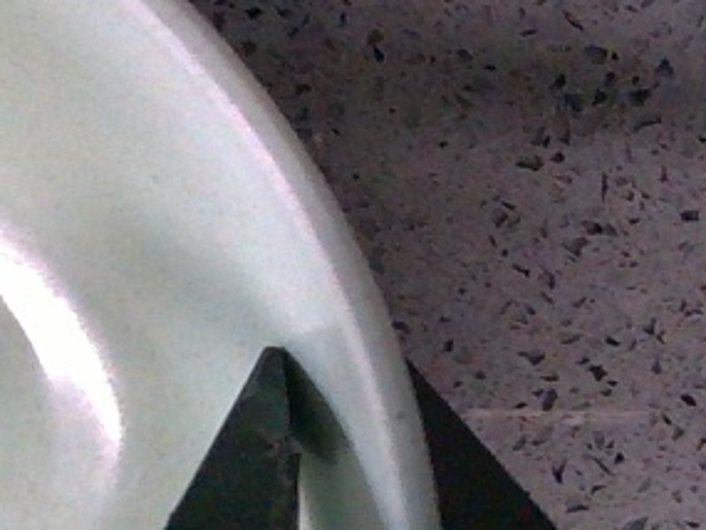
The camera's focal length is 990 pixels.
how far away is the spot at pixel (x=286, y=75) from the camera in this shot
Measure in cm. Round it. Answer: 12 cm
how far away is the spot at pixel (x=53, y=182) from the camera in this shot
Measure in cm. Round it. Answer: 11 cm
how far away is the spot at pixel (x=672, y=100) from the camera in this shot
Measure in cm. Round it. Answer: 12 cm
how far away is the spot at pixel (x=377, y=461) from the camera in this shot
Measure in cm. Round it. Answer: 8 cm
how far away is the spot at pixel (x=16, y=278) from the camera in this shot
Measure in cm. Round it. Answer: 11 cm
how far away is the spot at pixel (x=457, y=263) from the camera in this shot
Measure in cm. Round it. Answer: 13 cm
